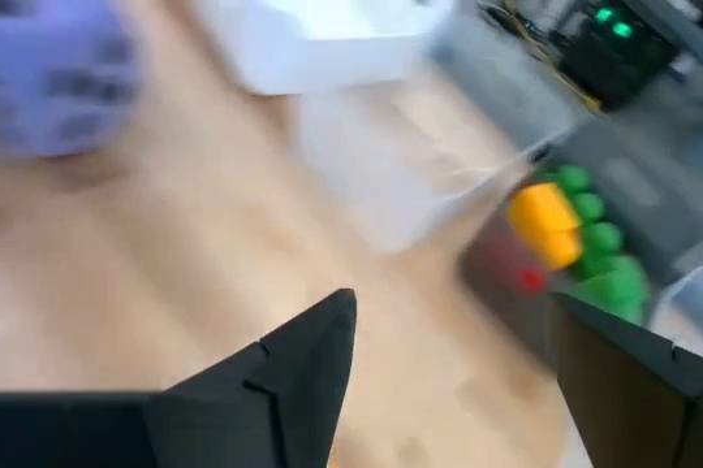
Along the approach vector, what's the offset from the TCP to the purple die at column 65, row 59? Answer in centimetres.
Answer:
12.3 cm
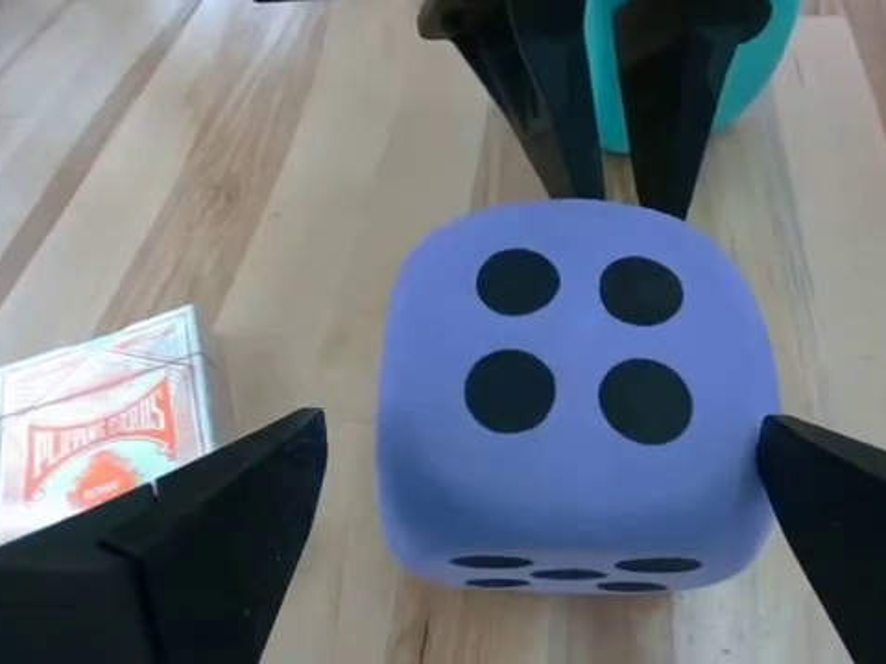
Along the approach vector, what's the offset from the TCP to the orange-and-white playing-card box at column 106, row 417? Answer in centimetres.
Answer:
6.9 cm
